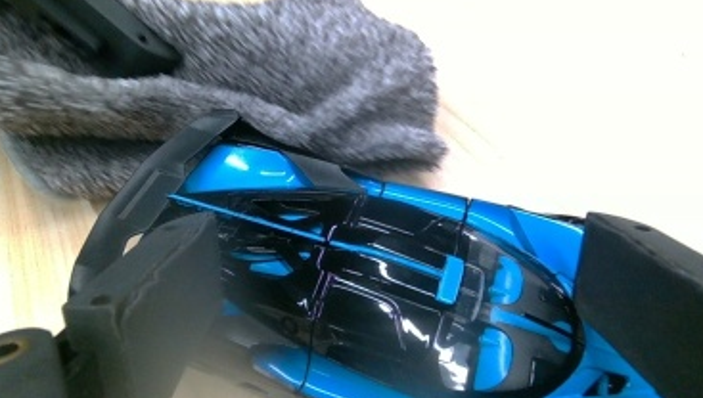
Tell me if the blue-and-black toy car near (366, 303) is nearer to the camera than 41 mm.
No

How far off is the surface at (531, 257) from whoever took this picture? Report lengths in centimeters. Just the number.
10.4

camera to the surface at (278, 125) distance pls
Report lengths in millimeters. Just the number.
132

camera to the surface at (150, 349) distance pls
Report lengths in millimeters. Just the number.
63

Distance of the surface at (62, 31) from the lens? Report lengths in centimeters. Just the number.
12.9

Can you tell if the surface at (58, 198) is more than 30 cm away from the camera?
No

